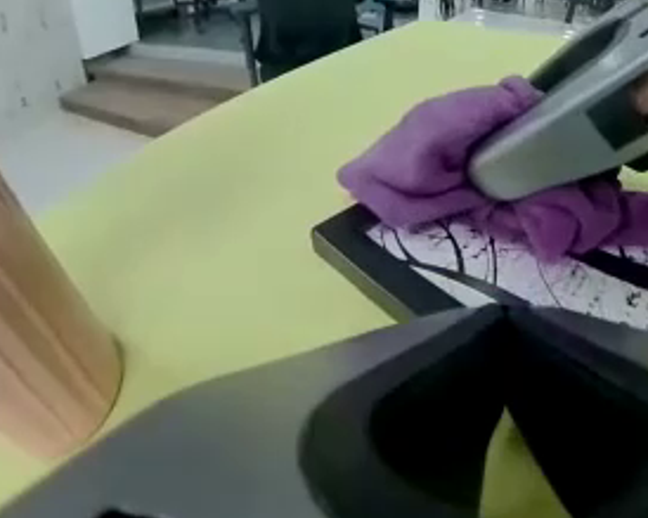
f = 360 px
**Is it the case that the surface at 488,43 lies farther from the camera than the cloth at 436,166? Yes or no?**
yes

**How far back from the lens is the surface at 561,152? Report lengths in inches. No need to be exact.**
The depth is 4in.

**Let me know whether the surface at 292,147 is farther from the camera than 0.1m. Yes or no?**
yes

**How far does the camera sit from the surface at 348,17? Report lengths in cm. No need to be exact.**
Roughly 142cm from the viewpoint.

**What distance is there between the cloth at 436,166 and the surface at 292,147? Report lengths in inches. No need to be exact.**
About 5in, straight-line.

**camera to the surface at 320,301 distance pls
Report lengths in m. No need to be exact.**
Approximately 0.16m.

